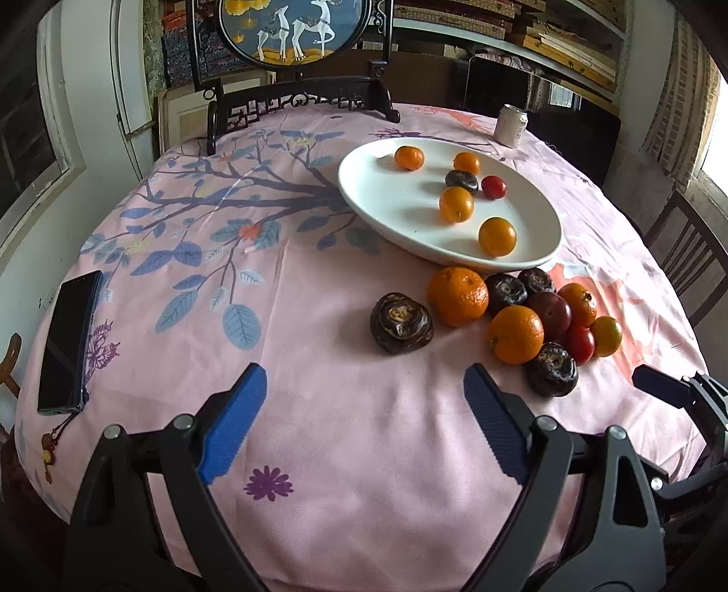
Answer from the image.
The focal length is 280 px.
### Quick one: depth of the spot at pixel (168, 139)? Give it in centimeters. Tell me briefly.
About 101.7 cm from the camera.

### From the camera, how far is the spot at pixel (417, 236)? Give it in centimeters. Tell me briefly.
25.1 cm from the camera.

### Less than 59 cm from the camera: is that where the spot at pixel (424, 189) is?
Yes.

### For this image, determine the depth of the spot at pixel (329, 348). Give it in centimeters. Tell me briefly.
Its depth is about 18.2 cm.

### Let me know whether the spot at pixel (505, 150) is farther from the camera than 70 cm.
No.

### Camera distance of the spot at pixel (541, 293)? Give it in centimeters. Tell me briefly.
Estimated at 18.3 cm.

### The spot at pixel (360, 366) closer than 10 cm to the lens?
No.

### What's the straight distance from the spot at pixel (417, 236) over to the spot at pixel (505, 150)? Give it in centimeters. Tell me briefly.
39.4 cm or so.

